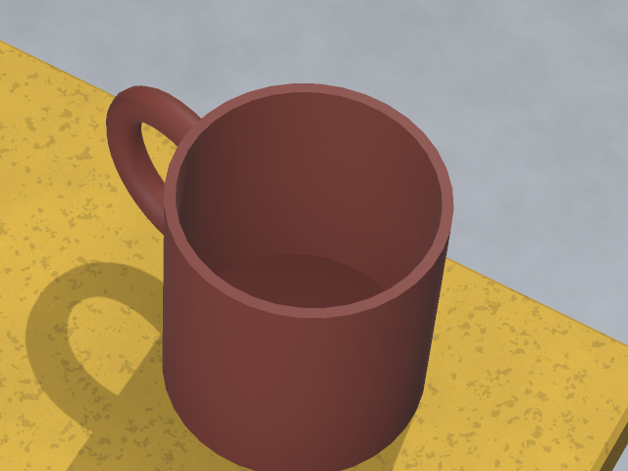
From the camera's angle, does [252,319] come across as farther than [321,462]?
No

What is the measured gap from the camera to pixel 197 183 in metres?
0.681

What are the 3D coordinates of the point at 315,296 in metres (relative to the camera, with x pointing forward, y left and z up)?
(0.727, 0.000, -0.017)

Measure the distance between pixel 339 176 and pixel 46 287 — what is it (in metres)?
0.093

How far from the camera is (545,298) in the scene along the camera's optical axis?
1.721 meters

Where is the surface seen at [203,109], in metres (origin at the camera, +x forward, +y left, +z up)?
(1.799, 0.078, 0.089)

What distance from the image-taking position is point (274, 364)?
2.139 ft

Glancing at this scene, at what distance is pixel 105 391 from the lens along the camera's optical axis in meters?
0.710

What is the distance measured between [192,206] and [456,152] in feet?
3.647

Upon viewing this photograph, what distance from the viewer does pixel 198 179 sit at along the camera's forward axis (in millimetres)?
680

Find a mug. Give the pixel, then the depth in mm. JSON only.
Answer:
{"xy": [293, 238], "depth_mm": 729}

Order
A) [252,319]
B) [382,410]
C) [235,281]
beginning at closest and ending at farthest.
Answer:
[252,319]
[382,410]
[235,281]

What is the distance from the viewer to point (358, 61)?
6.008ft

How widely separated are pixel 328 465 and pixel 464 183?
3.570ft

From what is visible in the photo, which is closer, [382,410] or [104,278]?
[382,410]

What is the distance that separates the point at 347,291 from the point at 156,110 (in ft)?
0.283

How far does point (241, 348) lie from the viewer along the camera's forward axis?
651 millimetres

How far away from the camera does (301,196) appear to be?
0.712 m
